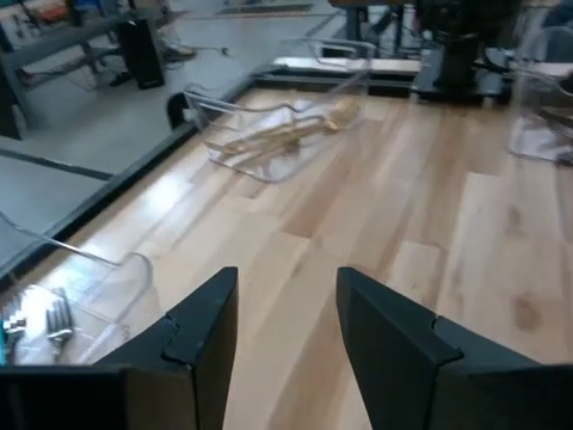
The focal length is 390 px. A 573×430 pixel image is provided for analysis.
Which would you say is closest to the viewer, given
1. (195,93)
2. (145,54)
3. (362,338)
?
(362,338)

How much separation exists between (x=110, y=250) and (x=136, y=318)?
11.6 centimetres

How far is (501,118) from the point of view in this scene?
0.586 meters

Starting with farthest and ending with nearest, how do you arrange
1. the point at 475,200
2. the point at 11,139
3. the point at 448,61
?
the point at 11,139 → the point at 448,61 → the point at 475,200

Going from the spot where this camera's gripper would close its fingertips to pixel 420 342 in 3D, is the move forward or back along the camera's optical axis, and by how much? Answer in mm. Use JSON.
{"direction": "back", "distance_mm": 43}

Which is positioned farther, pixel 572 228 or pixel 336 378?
pixel 572 228

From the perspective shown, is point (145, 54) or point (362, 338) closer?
point (362, 338)

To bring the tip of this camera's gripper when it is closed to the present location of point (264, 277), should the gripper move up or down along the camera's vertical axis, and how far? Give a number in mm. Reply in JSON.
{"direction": "down", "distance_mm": 42}

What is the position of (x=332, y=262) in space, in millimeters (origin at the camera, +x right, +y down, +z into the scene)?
(45, 47, 389)

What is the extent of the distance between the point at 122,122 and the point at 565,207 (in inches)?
121.97

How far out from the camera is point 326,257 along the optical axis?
1.293 feet

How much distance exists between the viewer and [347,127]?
603 millimetres

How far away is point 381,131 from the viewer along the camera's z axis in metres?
0.590

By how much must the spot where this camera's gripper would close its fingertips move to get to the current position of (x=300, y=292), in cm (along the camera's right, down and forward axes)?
(1.0, 5.2, 25.2)

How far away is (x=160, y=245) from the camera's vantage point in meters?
0.431

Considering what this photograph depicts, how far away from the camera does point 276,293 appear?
364 mm

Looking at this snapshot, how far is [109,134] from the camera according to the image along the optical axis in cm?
281.9

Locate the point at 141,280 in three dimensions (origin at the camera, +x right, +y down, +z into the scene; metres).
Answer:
(-0.151, 0.068, 0.391)

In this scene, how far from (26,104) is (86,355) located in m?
3.481

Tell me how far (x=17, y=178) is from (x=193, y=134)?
2439mm

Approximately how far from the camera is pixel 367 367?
8.7cm

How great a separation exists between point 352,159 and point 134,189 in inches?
12.03

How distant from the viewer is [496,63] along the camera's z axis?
642 millimetres

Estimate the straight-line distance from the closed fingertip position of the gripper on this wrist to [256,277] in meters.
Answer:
0.277

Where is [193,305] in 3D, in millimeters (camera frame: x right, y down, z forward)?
(-19, 18, 78)

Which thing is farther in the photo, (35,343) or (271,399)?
(35,343)

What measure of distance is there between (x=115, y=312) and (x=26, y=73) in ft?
13.273
